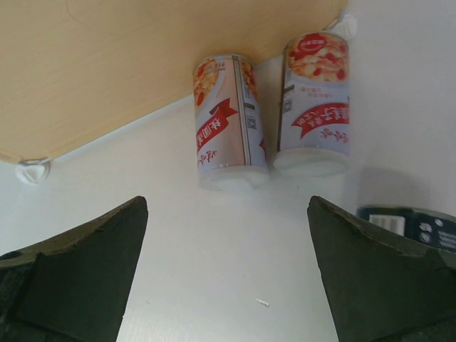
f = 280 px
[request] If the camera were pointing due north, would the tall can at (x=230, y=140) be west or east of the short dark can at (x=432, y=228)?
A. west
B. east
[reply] A
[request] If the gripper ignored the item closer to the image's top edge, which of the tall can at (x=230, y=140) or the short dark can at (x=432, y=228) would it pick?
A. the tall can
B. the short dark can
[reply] B
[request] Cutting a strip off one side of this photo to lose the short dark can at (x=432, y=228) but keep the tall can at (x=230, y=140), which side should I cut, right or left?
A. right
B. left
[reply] A
